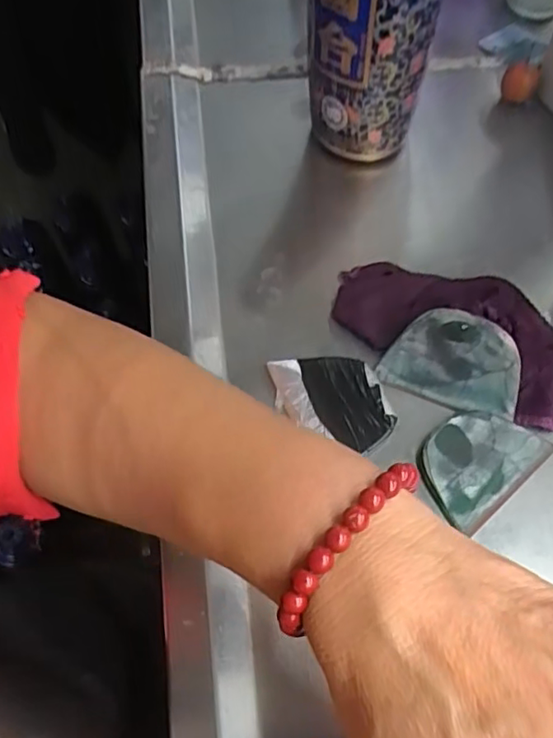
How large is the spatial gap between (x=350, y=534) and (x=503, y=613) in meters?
0.047

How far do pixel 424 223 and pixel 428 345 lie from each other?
18.5 cm

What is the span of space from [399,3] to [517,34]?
0.233 metres

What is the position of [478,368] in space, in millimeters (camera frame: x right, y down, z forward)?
(124, 3, 368)

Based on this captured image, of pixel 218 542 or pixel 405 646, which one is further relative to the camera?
pixel 218 542

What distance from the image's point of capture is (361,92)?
457 mm

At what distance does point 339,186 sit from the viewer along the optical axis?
50.4cm

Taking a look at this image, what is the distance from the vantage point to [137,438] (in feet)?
0.718

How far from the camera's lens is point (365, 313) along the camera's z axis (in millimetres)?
412

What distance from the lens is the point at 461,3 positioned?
2.076 feet

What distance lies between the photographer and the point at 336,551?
0.523ft

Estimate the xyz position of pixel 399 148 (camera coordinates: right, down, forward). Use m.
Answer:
(0.096, -0.155, 0.505)

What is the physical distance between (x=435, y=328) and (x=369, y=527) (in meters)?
0.236

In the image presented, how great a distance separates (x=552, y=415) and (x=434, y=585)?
250mm

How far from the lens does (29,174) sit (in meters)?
1.288

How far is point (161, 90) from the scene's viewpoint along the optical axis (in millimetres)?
535

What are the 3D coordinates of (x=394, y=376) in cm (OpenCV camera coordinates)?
(7.5, 0.9, 38.3)

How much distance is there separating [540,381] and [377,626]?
27.3cm

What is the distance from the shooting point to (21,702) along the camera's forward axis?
0.228 m
